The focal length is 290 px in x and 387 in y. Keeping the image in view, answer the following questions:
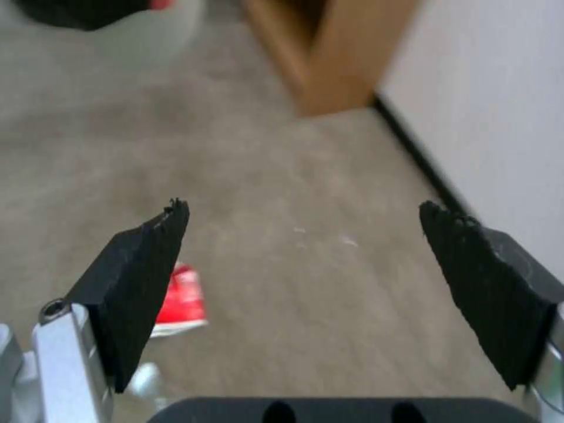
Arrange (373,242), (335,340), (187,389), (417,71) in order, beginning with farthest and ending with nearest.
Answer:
1. (417,71)
2. (373,242)
3. (335,340)
4. (187,389)

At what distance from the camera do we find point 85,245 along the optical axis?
463mm

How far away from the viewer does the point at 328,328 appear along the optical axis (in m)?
0.527

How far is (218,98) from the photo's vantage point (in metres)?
0.720

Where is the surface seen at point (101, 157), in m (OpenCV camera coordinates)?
(-0.350, -0.081, 0.545)

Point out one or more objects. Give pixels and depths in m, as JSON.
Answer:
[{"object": "red packet", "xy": [181, 298], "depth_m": 0.457}, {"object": "carpet", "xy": [282, 177], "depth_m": 0.664}]

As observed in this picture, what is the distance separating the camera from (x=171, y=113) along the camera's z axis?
2.130 ft

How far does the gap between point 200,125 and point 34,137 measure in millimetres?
305

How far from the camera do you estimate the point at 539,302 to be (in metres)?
0.072

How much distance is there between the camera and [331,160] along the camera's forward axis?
0.743 m

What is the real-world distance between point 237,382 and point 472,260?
0.416 meters

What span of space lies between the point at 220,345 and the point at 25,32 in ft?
2.281

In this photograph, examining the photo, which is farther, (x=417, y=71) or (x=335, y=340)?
(x=417, y=71)

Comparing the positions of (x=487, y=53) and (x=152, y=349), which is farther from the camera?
(x=487, y=53)

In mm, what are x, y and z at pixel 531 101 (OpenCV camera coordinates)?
(561, -189, 645)

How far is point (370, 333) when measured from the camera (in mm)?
548

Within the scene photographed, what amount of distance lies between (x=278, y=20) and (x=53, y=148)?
25.06 inches

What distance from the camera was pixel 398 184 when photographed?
78.1 centimetres
